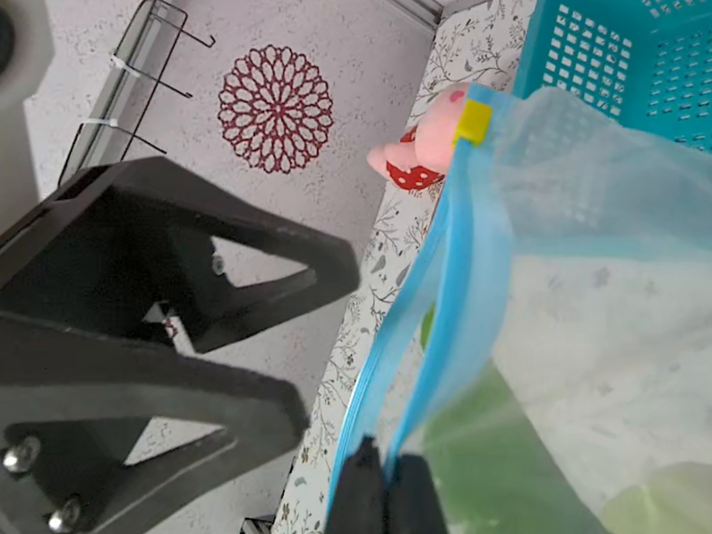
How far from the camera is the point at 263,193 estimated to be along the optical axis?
33.03 inches

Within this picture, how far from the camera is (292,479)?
81.1 cm

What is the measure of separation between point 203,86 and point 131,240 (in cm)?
63.2

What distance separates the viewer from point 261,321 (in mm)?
207

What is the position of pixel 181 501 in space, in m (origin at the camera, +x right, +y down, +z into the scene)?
(-0.041, 0.050, 0.158)

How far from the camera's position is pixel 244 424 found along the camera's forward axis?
0.144 metres

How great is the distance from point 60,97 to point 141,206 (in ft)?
2.043

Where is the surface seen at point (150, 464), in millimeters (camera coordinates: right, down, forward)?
(-50, 44, 163)

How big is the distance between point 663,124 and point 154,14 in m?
0.589

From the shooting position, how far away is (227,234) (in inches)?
7.21

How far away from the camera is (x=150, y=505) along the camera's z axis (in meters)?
0.158

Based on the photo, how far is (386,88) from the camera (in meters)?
0.908

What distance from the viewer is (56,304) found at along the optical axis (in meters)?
0.175

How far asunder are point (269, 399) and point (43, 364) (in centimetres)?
4.9

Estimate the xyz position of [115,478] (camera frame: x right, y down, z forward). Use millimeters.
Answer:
(-61, 48, 169)

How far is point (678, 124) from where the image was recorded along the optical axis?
1.482 ft
